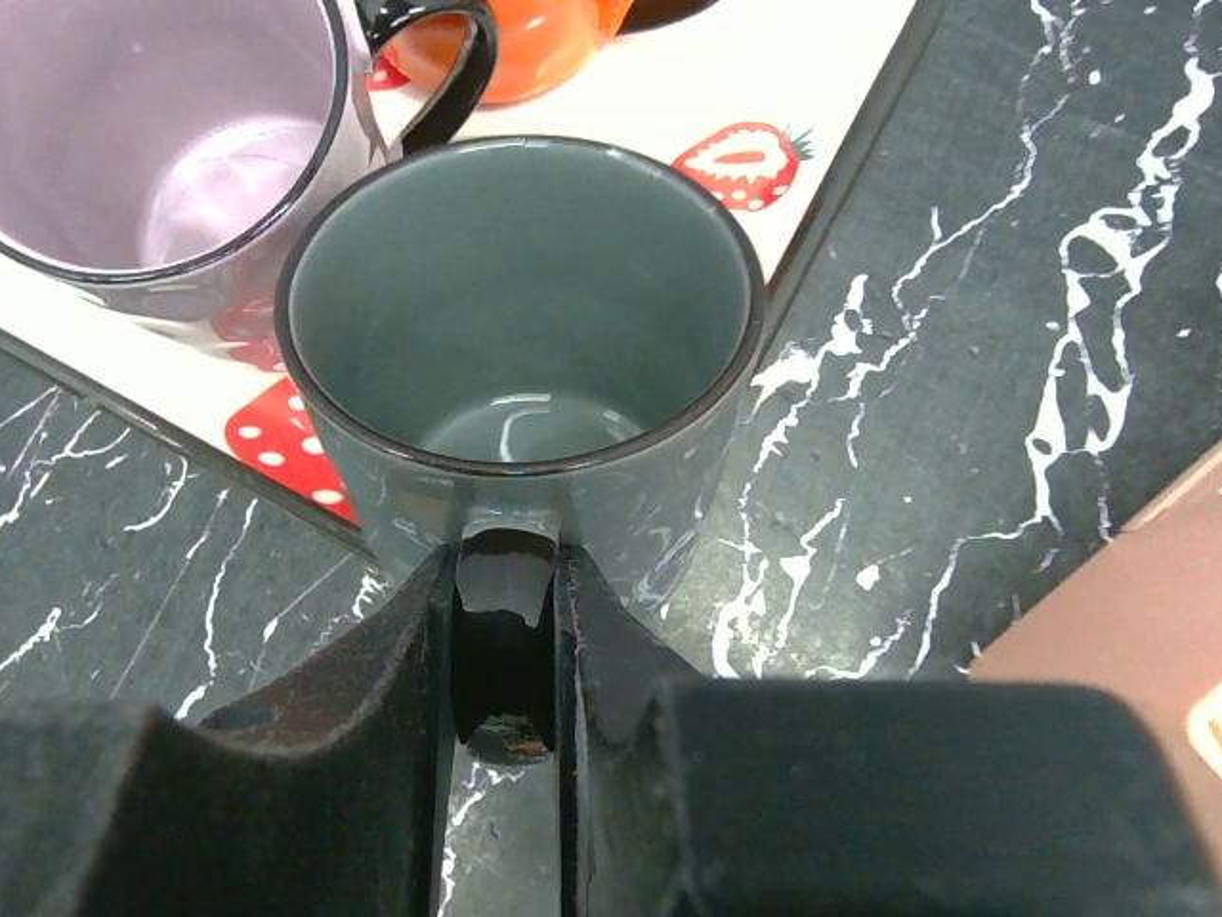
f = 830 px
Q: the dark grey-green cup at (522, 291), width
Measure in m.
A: 0.080 metres.
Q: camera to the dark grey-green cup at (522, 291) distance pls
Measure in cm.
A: 18.5 centimetres.
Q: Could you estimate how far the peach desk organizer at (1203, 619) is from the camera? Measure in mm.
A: 172 millimetres.
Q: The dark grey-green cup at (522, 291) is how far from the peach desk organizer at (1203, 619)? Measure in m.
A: 0.161 metres.
